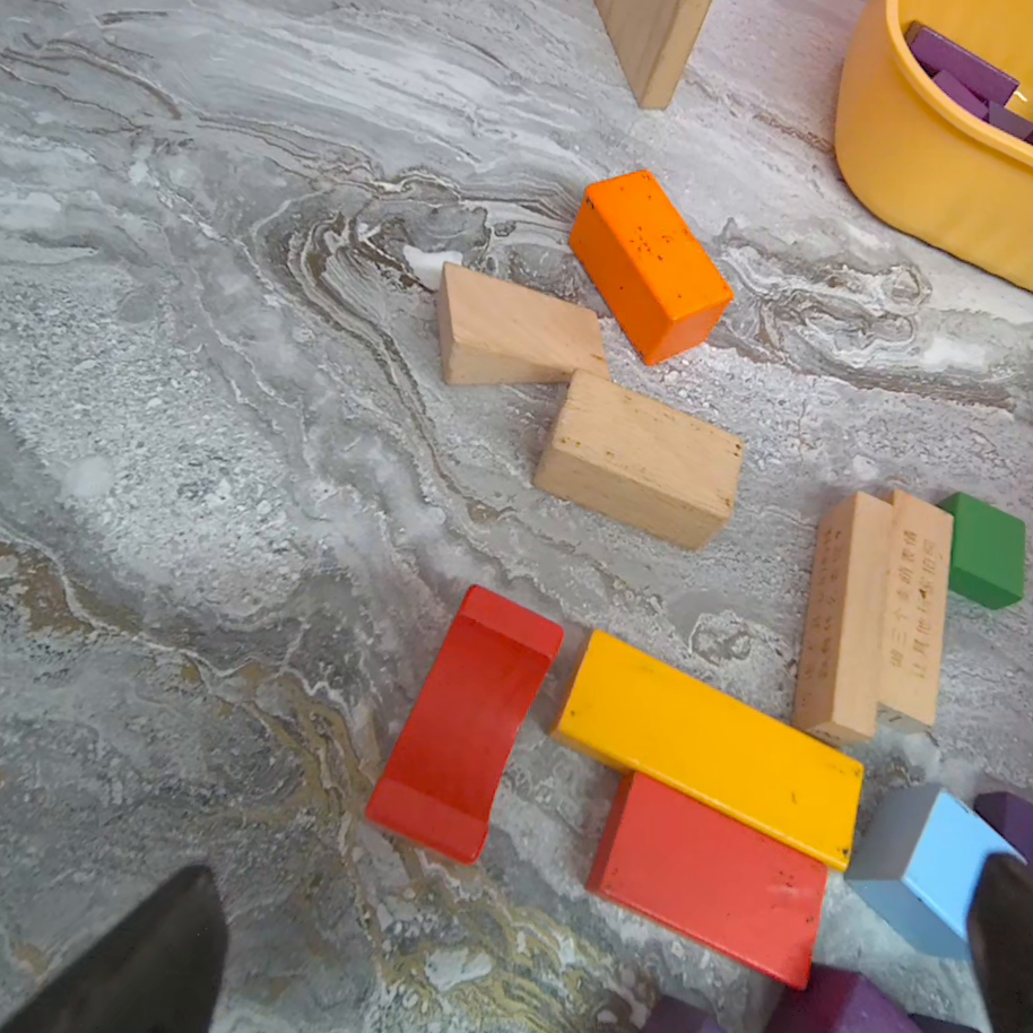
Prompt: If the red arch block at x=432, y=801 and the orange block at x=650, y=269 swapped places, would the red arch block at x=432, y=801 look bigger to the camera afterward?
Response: no

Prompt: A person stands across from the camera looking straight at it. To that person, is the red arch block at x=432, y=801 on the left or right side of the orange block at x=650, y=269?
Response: right

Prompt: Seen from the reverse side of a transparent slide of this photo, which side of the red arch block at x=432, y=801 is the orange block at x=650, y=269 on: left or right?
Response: left

